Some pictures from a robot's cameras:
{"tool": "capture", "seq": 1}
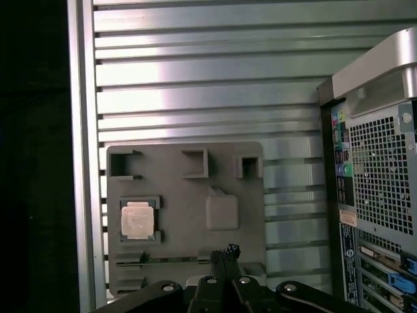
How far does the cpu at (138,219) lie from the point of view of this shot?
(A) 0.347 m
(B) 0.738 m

A

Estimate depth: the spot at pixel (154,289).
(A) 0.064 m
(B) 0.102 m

B

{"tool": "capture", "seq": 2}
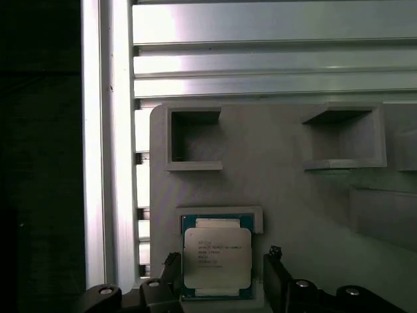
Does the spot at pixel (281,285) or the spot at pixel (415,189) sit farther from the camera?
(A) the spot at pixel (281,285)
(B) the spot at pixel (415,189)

B

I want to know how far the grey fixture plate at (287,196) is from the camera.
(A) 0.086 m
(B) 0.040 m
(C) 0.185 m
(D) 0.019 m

C

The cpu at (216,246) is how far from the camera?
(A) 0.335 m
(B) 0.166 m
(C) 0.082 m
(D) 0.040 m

B

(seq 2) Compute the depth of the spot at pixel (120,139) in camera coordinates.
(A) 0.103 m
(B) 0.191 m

B

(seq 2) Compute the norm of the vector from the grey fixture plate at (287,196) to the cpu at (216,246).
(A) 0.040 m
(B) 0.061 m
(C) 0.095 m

B

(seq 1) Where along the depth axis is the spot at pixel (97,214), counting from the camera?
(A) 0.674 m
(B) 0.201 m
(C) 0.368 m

C

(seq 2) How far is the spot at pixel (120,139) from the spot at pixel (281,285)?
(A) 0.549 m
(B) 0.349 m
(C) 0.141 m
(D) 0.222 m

C

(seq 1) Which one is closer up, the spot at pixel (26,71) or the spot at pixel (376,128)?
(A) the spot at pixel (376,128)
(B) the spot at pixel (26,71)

A

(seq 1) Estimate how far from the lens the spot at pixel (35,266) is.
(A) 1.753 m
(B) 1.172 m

B

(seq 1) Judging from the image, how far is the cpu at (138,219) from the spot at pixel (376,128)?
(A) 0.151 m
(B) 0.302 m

B

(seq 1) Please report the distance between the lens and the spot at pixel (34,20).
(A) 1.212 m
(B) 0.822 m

A

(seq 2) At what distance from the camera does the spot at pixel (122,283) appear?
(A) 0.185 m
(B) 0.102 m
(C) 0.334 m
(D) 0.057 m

A

